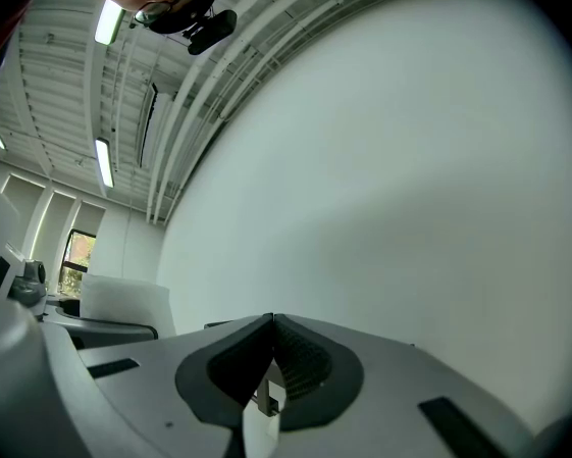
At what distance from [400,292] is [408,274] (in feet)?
0.069

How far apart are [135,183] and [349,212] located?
398.2 centimetres

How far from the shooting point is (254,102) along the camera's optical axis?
2.979 feet

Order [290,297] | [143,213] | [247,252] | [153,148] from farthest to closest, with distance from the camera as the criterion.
[143,213] → [153,148] → [247,252] → [290,297]

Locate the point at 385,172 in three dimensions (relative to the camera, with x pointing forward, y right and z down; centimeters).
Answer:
(19.3, 14.0, -7.9)

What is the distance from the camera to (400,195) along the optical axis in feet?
0.567

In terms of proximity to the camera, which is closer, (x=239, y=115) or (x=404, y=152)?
(x=404, y=152)

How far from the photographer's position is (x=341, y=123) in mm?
277

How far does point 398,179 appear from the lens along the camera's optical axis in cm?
17.9

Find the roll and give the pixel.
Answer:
(125,302)

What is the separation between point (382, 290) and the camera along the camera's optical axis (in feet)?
0.517

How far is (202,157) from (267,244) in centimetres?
204.0

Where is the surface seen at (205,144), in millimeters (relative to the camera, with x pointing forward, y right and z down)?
(1415, -843, -919)

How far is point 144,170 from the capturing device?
2.121 meters

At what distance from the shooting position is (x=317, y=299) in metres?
0.211

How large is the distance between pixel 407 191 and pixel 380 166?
0.182ft

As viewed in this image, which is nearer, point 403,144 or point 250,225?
point 403,144

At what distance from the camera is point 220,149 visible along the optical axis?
108.9cm
